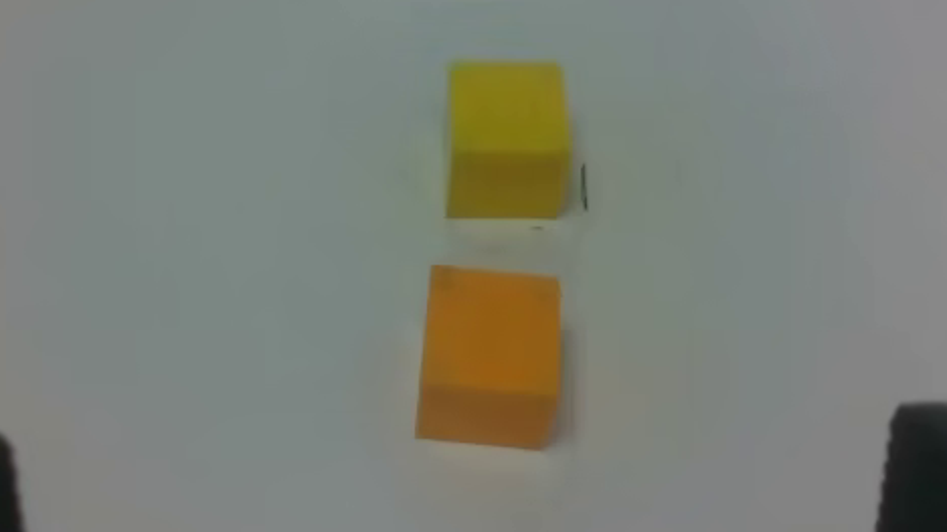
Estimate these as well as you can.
left or right from the fingertips to the loose orange cube at x=490, y=352	right
jaw tip to the loose yellow cube at x=506, y=140 distance	289 millimeters
fingertip approach distance the loose orange cube at x=490, y=352	210 millimeters
